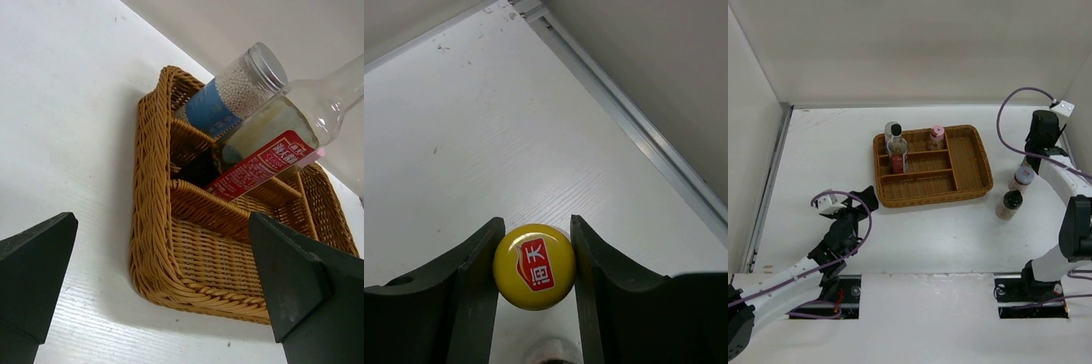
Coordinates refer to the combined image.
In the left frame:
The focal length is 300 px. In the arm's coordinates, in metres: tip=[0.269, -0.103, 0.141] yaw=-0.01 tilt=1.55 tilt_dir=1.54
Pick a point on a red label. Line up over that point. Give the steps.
Red label: pixel (274, 144)
Spot straight below the gripper: (60, 286)
Error right in the picture ≈ 0.109 m
Error up in the picture ≈ 0.108 m
Picture right, in the arm's axes = (cos(yaw), sin(yaw)) = (cos(-0.01), sin(-0.01)) = (1.000, -0.010)
Picture up, in the arm's axes = (-sin(yaw), cos(yaw)) = (0.010, 1.000)
Move = error right * picture right + error up * picture up = 0.109 * (1.000, -0.010) + 0.108 * (0.010, 1.000) = (0.110, 0.107) m
Goal = tip + move = (0.269, -0.103) + (0.110, 0.107) = (0.379, 0.004) m
Length of the move = sqrt(0.110^2 + 0.107^2) = 0.153 m
Lined up to begin with (within 0.02 m)? 0.153 >= 0.02, so no
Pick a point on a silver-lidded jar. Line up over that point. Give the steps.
Silver-lidded jar: pixel (236, 87)
Spot straight below the gripper: (60, 286)
Error right in the picture ≈ 0.097 m
Error up in the picture ≈ 0.199 m
Picture right, in the arm's axes = (cos(yaw), sin(yaw)) = (cos(-0.01), sin(-0.01)) = (1.000, -0.010)
Picture up, in the arm's axes = (-sin(yaw), cos(yaw)) = (0.010, 1.000)
Move = error right * picture right + error up * picture up = 0.097 * (1.000, -0.010) + 0.199 * (0.010, 1.000) = (0.099, 0.198) m
Goal = tip + move = (0.269, -0.103) + (0.099, 0.198) = (0.368, 0.095) m
Length of the move = sqrt(0.099^2 + 0.198^2) = 0.221 m
Lined up to begin with (within 0.02 m)? 0.221 >= 0.02, so no
